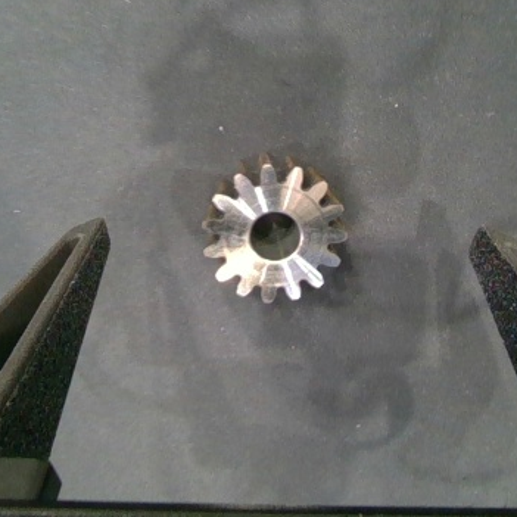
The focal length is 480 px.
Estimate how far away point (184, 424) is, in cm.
19.5
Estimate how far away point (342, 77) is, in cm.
15.2
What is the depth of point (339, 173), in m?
0.163
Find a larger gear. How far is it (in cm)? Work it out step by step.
Pixel: (277, 234)
Edge pixels: (238, 275), (318, 181)
Span in pixels = √((318 − 238)² + (275 − 181)²) = 123 px
Actual span ≈ 3.7 cm
Depth = focal length × actual span / span in pixels = 480 × 3.7 / 123 = 14.4 cm
